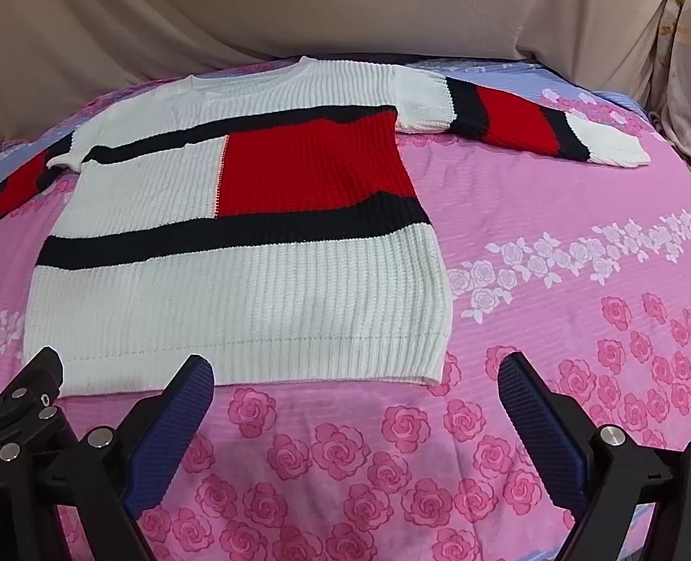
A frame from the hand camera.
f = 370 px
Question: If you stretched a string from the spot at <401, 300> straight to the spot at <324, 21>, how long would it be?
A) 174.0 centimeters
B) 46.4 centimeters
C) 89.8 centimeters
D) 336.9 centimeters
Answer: B) 46.4 centimeters

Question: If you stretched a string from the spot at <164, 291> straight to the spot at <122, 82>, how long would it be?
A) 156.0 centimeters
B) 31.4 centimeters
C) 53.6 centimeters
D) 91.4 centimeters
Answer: C) 53.6 centimeters

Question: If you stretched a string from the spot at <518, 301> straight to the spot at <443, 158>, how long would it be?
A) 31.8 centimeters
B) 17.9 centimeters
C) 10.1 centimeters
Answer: B) 17.9 centimeters

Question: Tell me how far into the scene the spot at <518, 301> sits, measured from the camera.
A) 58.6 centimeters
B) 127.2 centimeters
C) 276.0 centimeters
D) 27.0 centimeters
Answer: D) 27.0 centimeters

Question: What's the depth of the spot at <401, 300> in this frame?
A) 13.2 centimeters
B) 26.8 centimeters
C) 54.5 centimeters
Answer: B) 26.8 centimeters

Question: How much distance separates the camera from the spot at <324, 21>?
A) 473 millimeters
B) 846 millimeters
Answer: A) 473 millimeters

